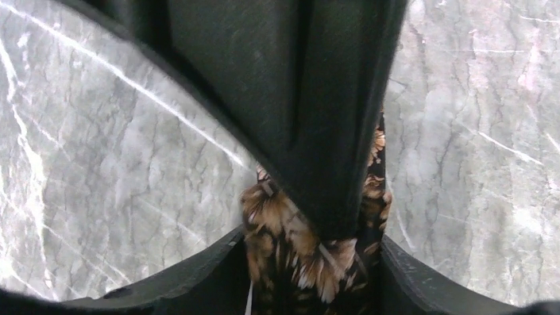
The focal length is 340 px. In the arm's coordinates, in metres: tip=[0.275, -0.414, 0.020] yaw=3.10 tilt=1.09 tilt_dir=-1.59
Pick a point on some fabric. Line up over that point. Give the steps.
Fabric: pixel (314, 275)
Going straight down, the gripper lands at: (310, 232)
Error right in the image ≈ 0.005 m
Error up in the image ≈ -0.017 m
Image right, in the arm's axes = (cos(yaw), sin(yaw)) = (cos(3.10), sin(3.10)) = (-0.999, 0.042)
Image up, in the arm's axes = (-sin(yaw), cos(yaw)) = (-0.042, -0.999)
Move = error right × image right + error up × image up = 0.005 × (-0.999, 0.042) + (-0.017) × (-0.042, -0.999) = (-0.004, 0.017) m
New position = tip + move = (0.275, -0.414) + (-0.004, 0.017) = (0.271, -0.397) m
Length of the move = √((-0.004)² + 0.017²) = 0.017 m
Lined up before the move (within 0.02 m)? 0.017 < 0.02, so yes
